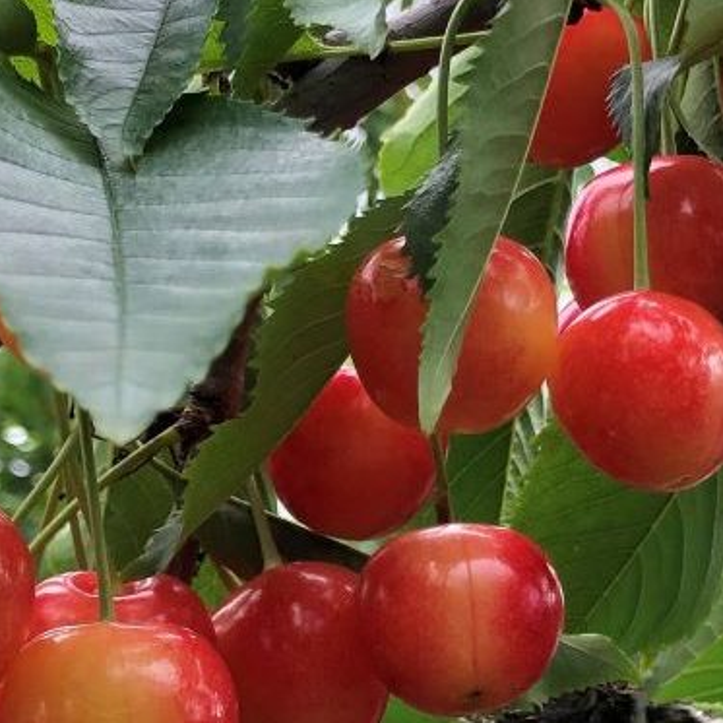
[request] Planning a pinch grasp on the red cherry at column 485, row 345: how wide is it? (Unit: centimeters)
[reply] 2.4
[request] distance from camera to the green leaf at column 512, row 95? (Unit: centimeters)
[reply] 31.2
